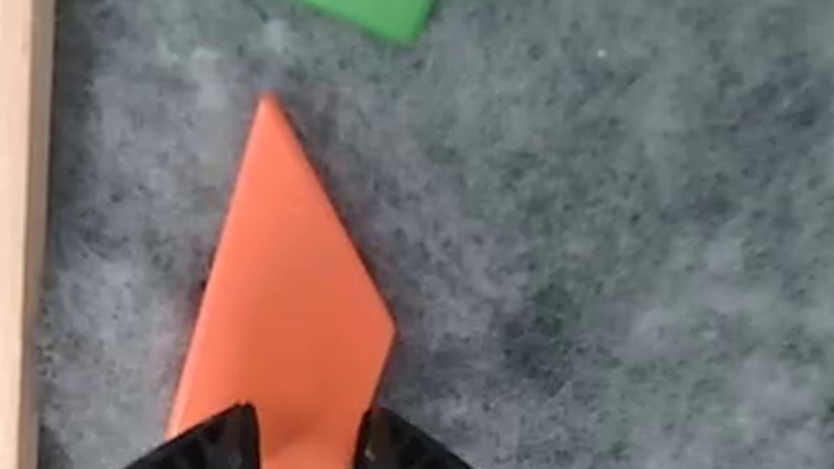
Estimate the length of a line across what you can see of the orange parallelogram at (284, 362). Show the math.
Real span ≈ 2.6 cm
Edges: (192, 336), (376, 388)
Span in the image = √((376 − 192)² + (388 − 336)²) = 191 px
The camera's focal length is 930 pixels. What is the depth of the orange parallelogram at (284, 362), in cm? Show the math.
Depth = focal length × real span ÷ span in the image = 930 × 2.6 ÷ 191 = 12.7 cm
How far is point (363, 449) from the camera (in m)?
0.123
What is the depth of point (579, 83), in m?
0.122
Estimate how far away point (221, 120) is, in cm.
12.5
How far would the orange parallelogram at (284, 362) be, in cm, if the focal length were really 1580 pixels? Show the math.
Depth = focal length × real span ÷ span in the image = 1580 × 2.6 ÷ 191 = 21.5 cm
